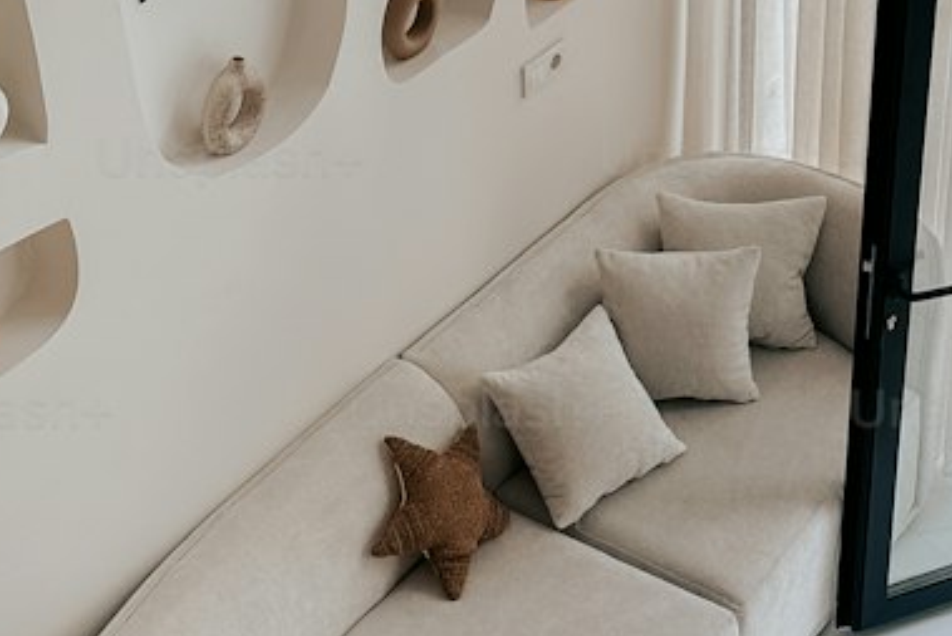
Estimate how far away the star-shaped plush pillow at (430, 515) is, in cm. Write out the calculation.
Edge pixels: (454, 436), (454, 601)
Physical size ~ 32.4 cm
Size in pixels = 601 - 436 = 165 px
Focal length ~ 2440 px
Distance = focal length * physical size / size in pixels = 2440 * 32.4 / 165 = 479.1 cm
